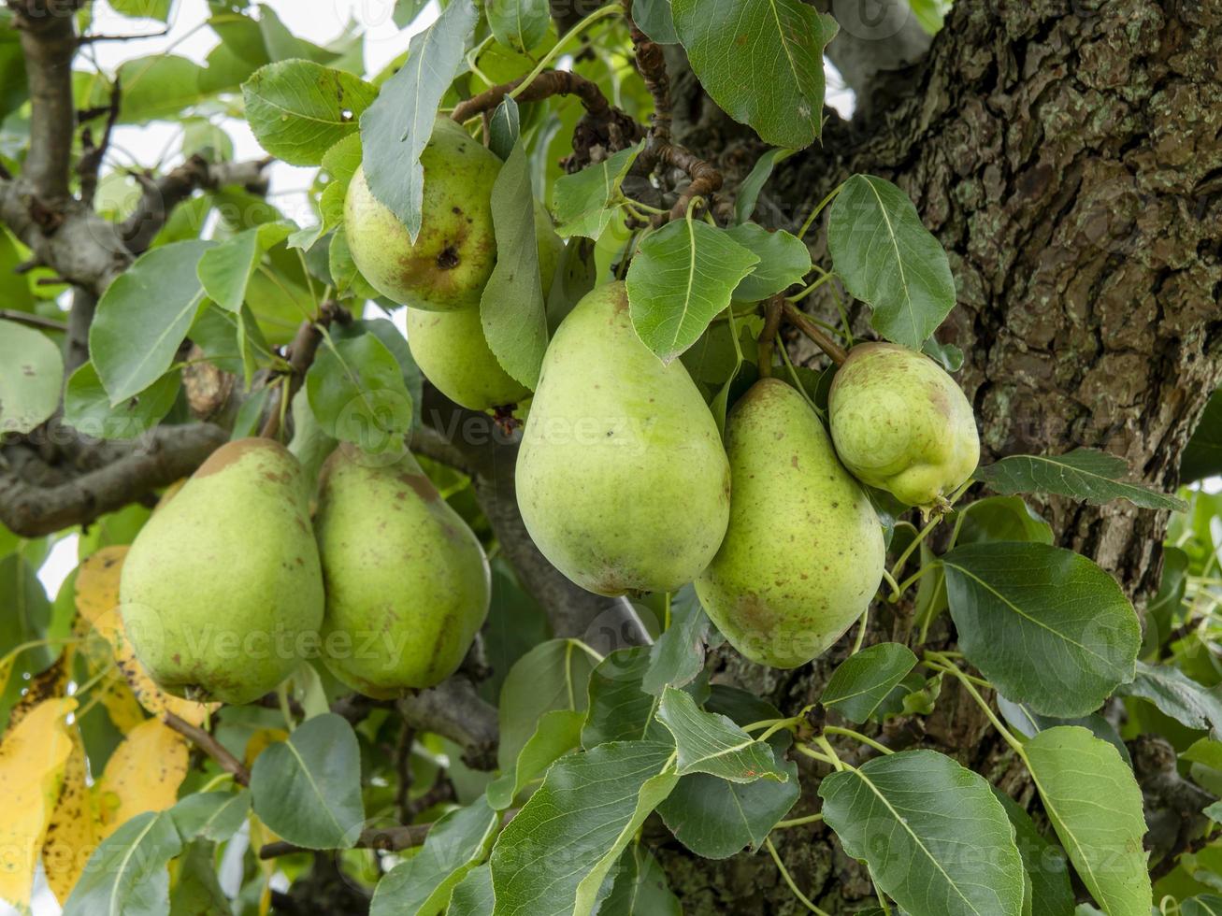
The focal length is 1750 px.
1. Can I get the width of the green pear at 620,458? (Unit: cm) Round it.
Just about 6 centimeters.
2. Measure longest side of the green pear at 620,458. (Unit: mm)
My estimate is 91 millimeters.
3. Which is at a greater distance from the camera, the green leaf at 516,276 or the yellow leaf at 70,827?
Probably the yellow leaf.
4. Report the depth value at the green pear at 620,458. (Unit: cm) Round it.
Maybe 52 centimeters.
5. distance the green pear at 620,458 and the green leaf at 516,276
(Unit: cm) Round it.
They're about 8 centimeters apart.
